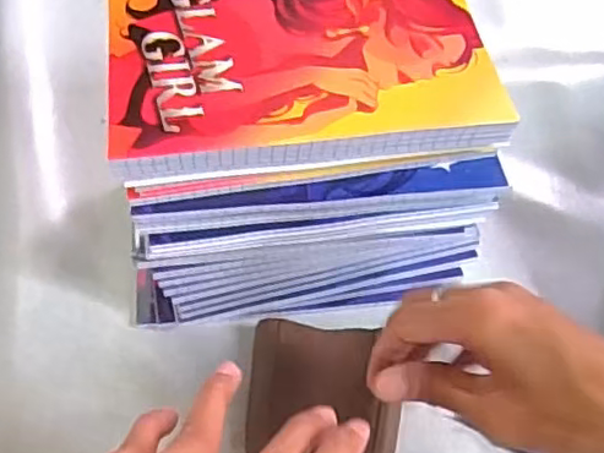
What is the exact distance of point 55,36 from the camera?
608 mm

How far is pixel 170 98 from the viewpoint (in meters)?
0.362

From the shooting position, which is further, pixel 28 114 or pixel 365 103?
pixel 28 114

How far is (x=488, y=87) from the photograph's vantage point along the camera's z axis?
1.219 ft

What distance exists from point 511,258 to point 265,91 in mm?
226

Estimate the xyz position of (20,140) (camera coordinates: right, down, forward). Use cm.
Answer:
(-20.8, -6.4, 54.2)

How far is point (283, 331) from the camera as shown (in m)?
0.442

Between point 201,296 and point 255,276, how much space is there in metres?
0.035

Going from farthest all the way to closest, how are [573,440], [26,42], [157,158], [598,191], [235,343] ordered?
1. [26,42]
2. [598,191]
3. [235,343]
4. [157,158]
5. [573,440]

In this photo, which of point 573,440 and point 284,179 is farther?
point 284,179

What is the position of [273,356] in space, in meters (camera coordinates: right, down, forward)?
(-0.017, 0.077, 0.437)

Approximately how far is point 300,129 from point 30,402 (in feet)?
0.744

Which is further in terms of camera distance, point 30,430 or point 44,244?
point 44,244

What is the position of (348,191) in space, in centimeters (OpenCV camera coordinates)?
(2.4, -1.8, 38.7)

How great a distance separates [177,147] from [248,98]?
0.045 meters

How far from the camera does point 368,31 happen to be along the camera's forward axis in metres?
0.397

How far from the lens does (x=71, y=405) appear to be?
429mm

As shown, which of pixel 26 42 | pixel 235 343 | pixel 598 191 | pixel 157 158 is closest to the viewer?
pixel 157 158

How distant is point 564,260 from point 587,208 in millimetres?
52

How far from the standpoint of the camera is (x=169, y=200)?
0.375 metres

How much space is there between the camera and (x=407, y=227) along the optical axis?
1.413 ft

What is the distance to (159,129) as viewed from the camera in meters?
0.349

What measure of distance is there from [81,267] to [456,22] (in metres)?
0.277
